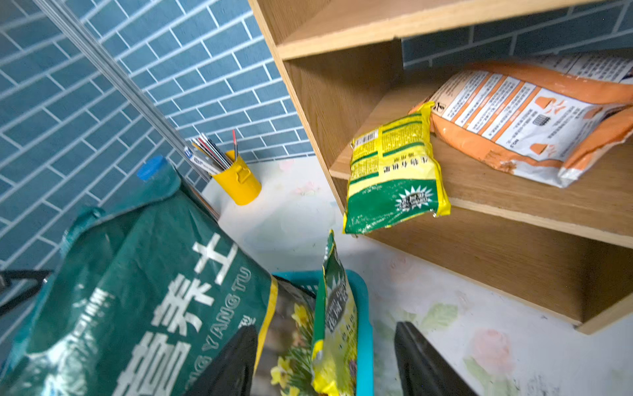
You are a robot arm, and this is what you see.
> which one closer to camera, the shelf at <479, 194> or point <369, 270>?
the shelf at <479, 194>
> how far away is the orange-white bag at <527, 123> from the camera in this shot
Round it. Spell it out.
twenty-one centimetres
> Please give distance of point <250, 291> from the shelf at <479, 194>. Round it. Spell it out.
twenty-three centimetres
> Straight-line distance, point <396, 312> to point <448, 20>? Round it. Spell it out.
thirty-three centimetres
> Is the yellow-green bag at <394, 175> less than 30 centimetres out from the lens? Yes or no?
yes
